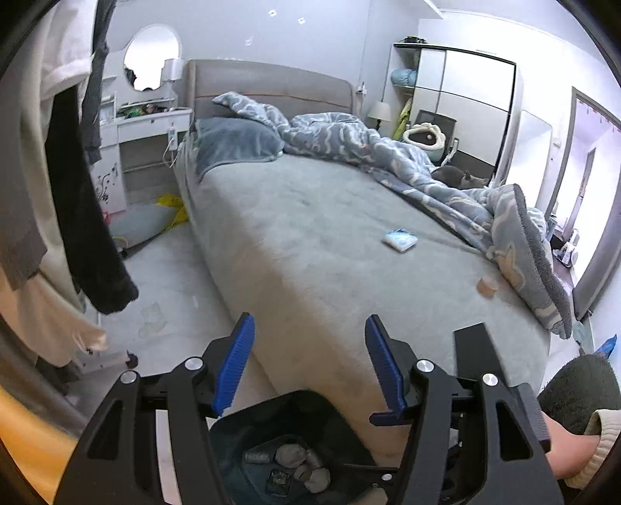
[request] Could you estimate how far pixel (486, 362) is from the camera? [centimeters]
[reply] 9.7 centimeters.
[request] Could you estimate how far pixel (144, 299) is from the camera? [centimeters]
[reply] 78.4 centimeters.
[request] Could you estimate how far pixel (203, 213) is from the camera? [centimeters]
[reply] 84.3 centimeters.
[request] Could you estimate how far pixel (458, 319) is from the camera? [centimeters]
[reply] 31.2 centimeters.
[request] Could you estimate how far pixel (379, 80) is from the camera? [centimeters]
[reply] 210.9 centimeters.
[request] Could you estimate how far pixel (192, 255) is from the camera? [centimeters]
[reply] 105.5 centimeters.
